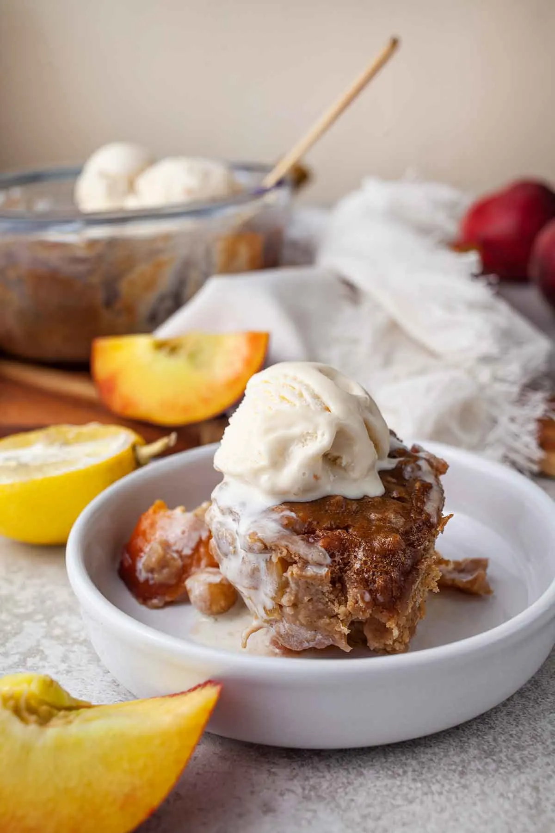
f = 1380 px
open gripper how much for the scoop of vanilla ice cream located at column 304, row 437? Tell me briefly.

It measures about 48 mm.

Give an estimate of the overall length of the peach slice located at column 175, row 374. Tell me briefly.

Estimated 70 mm.

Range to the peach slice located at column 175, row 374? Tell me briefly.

580 mm or so.

